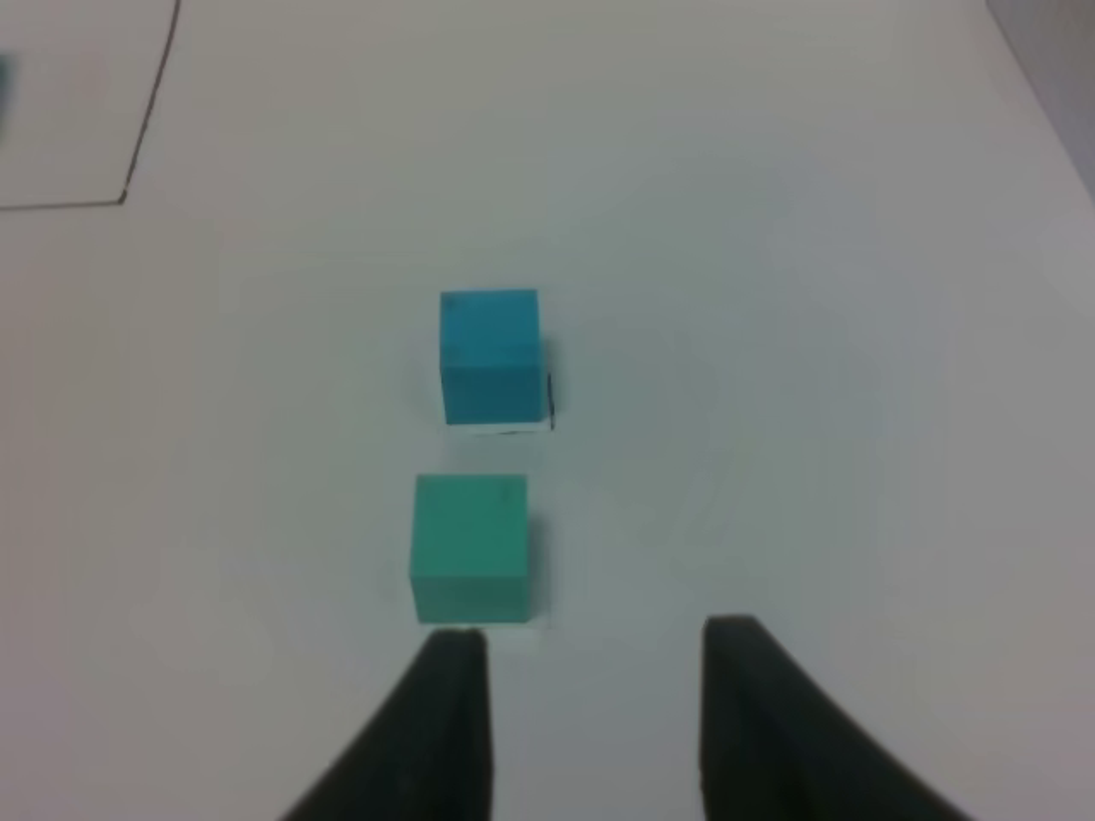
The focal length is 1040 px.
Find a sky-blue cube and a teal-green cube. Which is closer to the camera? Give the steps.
Sky-blue cube: at (491, 354), depth ≈ 40.9 cm
Teal-green cube: at (471, 548), depth ≈ 36.0 cm
Depths: 36.0 < 40.9
Answer: teal-green cube
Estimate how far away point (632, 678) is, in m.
0.37
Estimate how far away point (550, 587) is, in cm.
39.4
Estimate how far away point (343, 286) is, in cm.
48.8
